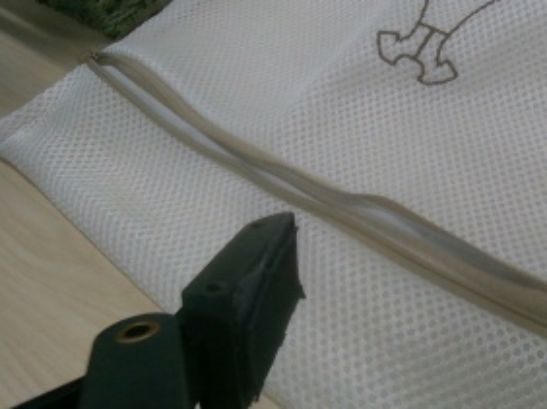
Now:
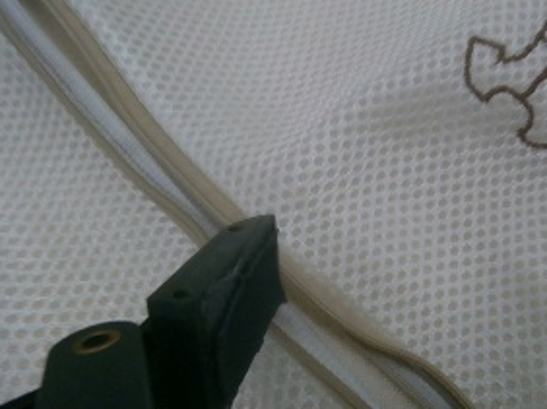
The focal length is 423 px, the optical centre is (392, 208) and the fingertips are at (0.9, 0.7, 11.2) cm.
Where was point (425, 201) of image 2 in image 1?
[370, 127]
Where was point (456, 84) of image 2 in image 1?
[374, 58]
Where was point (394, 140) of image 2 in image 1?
[345, 97]
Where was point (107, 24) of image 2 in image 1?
[167, 70]
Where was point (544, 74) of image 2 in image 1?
[424, 42]
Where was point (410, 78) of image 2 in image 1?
[347, 60]
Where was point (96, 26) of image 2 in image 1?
[161, 72]
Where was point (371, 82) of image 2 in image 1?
[326, 67]
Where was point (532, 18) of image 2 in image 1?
[412, 14]
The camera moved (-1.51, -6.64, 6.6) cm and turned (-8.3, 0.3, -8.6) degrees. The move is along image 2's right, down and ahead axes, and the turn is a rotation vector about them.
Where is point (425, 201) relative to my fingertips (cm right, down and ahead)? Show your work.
Match in image 1: (370, 127)
Lens distortion: small
With the camera's turn undone = (370, 127) rotated by (8.3, -0.3, 8.6) degrees = (384, 59)
Shift in y = 59 − 201 = -142 px
Pixels from centre = 59 − 208 = -149 px
Depth = (focal length × move down − pixels from centre × move ahead) ÷ shift = (423 × (-6.64) − (-149) × 6.6) ÷ (-142) = (-2808.72 − (-983.4)) ÷ (-142) = -1825.32 ÷ (-142) = 12.9 cm
Right of the camera = (x − centre x) × depth ÷ focal length = (425 − 392) × 12.9 ÷ 423 = 1.0 cm
Down from the camera = (y − centre y) × depth ÷ focal length = (201 − 208) × 12.9 ÷ 423 = -0.2 cm
From the fingertips = (right, down, depth) − fingertips = (1.0, -0.2, 12.9) − (0.9, 0.7, 11.2) = (0.1, -0.9, 1.7) cm
Is that point where the fingertips would close? no
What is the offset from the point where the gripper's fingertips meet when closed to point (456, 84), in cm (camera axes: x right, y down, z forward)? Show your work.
Match in image 1: (374, 58)
Lens distortion: small
With the camera's turn undone = (374, 58) rotated by (8.3, -0.3, 8.6) degrees = (399, -16)
Shift in y = -16 − 84 = -100 px
Pixels from centre = -16 − 208 = -224 px
Depth = (focal length × move down − pixels from centre × move ahead) ÷ shift = (423 × (-6.64) − (-224) × 6.6) ÷ (-100) = (-2808.72 − (-1478.4)) ÷ (-100) = -1330.32 ÷ (-100) = 13.3 cm
Right of the camera = (x − centre x) × depth ÷ focal length = (456 − 392) × 13.3 ÷ 423 = 2.0 cm
Down from the camera = (y − centre y) × depth ÷ focal length = (84 − 208) × 13.3 ÷ 423 = -3.9 cm
From the fingertips = (right, down, depth) − fingertips = (2.0, -3.9, 13.3) − (0.9, 0.7, 11.2) = (1.1, -4.6, 2.1) cm
Is that point where the fingertips would close? no
